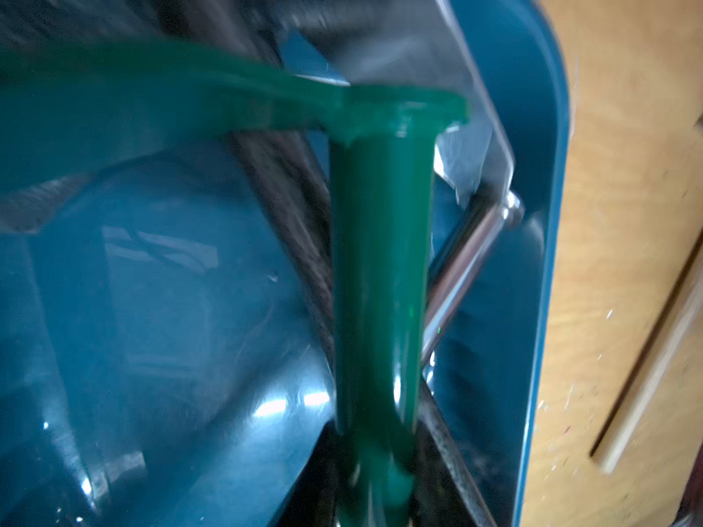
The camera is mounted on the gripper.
How much distance separates the camera from the point at column 632, row 491 (millimetres)?
432 millimeters
Give the depth of the point at column 566, row 477 relative to the camera. [millimetres]
341 millimeters
Camera-to-point at column 137, row 416 range (millimetres)?
153 millimeters
What depth would a depth sensor at the camera report for the point at column 467, row 215 (millimetres)?
143 millimeters
Is the point at column 444, row 297 nearer the camera than the point at column 578, row 89, or is it the reverse?
The point at column 444, row 297
Straight-line distance, the point at column 566, row 477 to the point at column 632, row 491 (millimetres)?
218 millimeters
How far does the point at column 426, row 446 lie from the point of view of this shot (millimetres)?
78 millimeters
